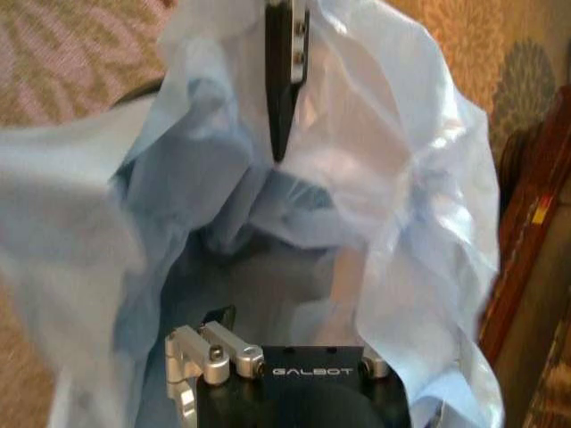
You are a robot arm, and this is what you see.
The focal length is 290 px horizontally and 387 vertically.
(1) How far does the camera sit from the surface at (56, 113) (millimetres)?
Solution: 368 millimetres.
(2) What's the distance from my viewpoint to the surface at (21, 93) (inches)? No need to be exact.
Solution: 14 inches.
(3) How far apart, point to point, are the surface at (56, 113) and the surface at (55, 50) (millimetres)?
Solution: 58 millimetres.
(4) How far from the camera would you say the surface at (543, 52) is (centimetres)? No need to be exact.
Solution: 85 centimetres.
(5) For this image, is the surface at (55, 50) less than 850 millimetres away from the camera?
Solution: Yes.
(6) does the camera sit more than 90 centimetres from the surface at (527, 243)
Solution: No.
